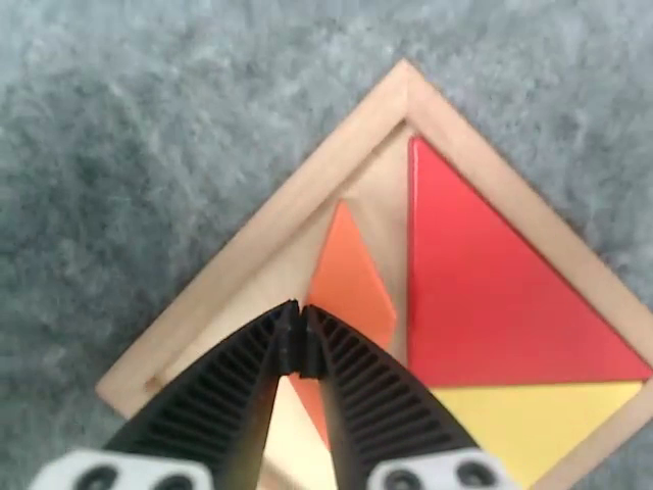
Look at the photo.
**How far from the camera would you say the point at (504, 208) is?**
Estimated at 121 mm.

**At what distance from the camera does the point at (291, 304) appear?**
It's 118 mm away.

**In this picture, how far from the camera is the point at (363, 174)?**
Roughly 122 mm.

